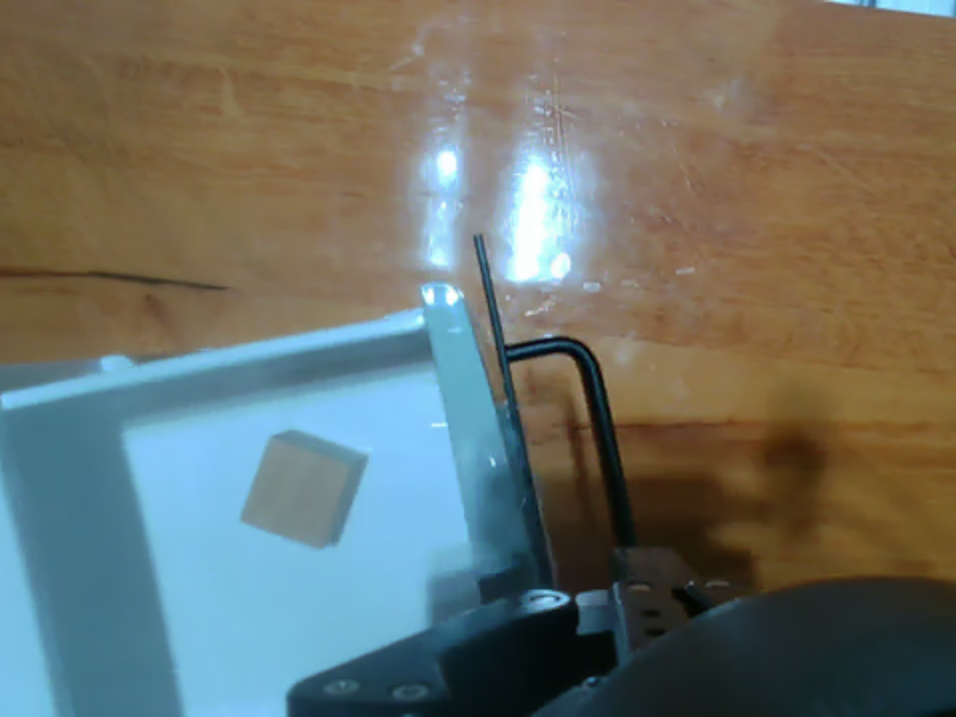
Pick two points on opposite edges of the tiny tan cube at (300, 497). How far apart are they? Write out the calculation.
Physical size ~ 3.5 cm
Edges: (287, 536), (322, 438)
Size in pixels = sqrt((322 - 287)**2 + (536 - 438)**2) = 104 px
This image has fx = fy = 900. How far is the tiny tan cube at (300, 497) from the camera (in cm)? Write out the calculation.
Distance from the camera = focal length * physical size / size in pixels = 900 * 3.5 / 104 = 30.3 cm
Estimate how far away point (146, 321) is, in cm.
43.5
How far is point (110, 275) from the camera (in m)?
0.435
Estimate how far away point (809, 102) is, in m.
0.420
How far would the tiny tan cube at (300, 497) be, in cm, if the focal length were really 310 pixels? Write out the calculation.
Distance from the camera = focal length * physical size / size in pixels = 310 * 3.5 / 104 = 10.4 cm
